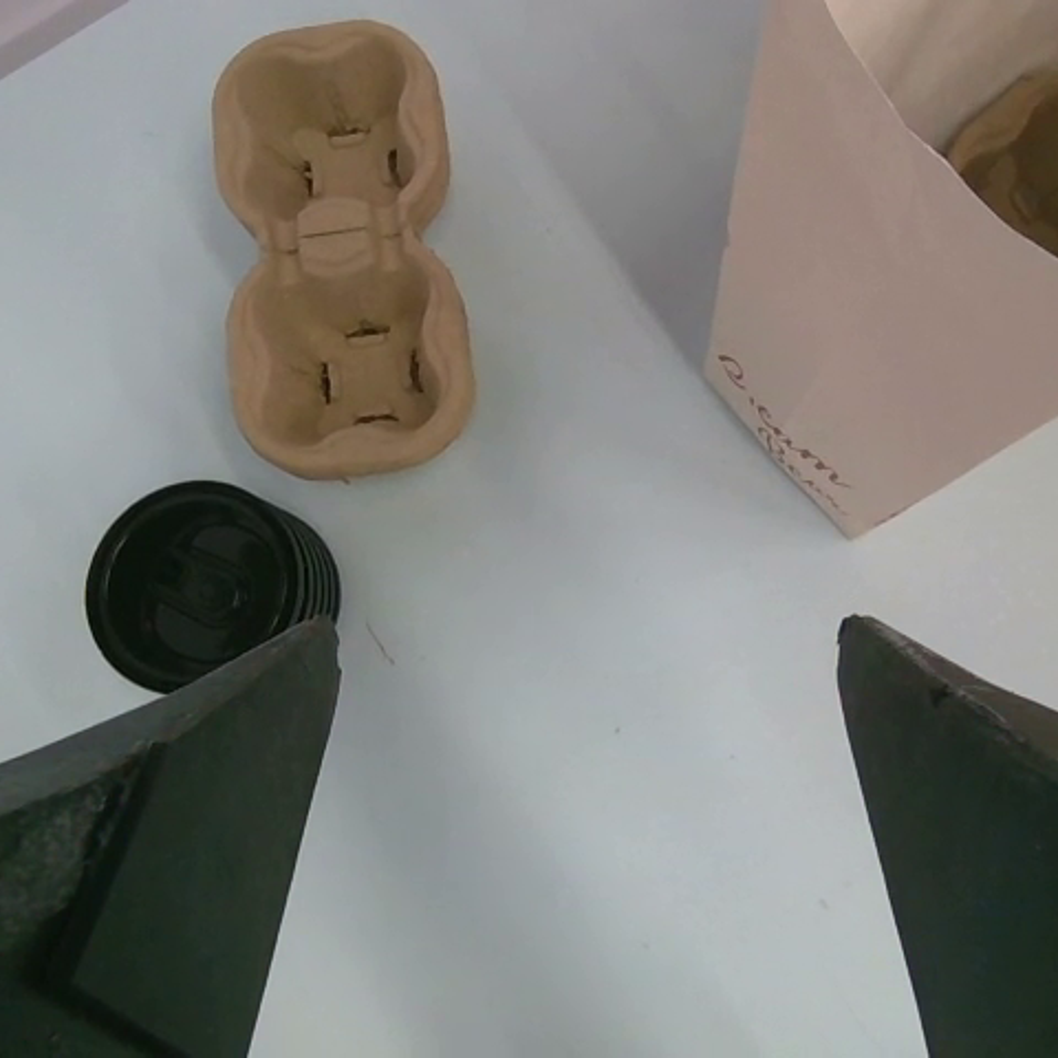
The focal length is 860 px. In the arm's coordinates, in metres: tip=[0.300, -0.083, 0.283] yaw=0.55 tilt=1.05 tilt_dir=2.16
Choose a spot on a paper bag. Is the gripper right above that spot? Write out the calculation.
Paper bag: pixel (898, 336)
Going straight down, the gripper lands at: (628, 663)
Error right in the picture ≈ 0.080 m
Error up in the picture ≈ 0.085 m
Picture right, in the arm's axes = (cos(yaw), sin(yaw)) = (cos(0.55), sin(0.55)) = (0.853, 0.523)
Picture up, in the arm's axes = (-sin(yaw), cos(yaw)) = (-0.523, 0.853)
Move = error right × picture right + error up × picture up = 0.080 × (0.853, 0.523) + 0.085 × (-0.523, 0.853) = (0.024, 0.114) m
Target = tip + move = (0.300, -0.083) + (0.024, 0.114) = (0.324, 0.031) m
Distance to move = √(0.024² + 0.114²) = 0.116 m
Lined up (within 0.02 m)? 0.116 ≥ 0.02, so no
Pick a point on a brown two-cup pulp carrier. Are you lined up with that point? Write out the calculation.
Brown two-cup pulp carrier: pixel (349, 325)
Going straight down, the gripper lands at: (628, 663)
Error right in the picture ≈ -0.132 m
Error up in the picture ≈ 0.163 m
Picture right, in the arm's axes = (cos(yaw), sin(yaw)) = (cos(0.55), sin(0.55)) = (0.853, 0.523)
Picture up, in the arm's axes = (-sin(yaw), cos(yaw)) = (-0.523, 0.853)
Move = error right × picture right + error up × picture up = -0.132 × (0.853, 0.523) + 0.163 × (-0.523, 0.853) = (-0.198, 0.070) m
Target = tip + move = (0.300, -0.083) + (-0.198, 0.070) = (0.102, -0.013) m
Distance to move = √((-0.198)² + 0.070²) = 0.210 m
Lined up (within 0.02 m)? 0.210 ≥ 0.02, so no
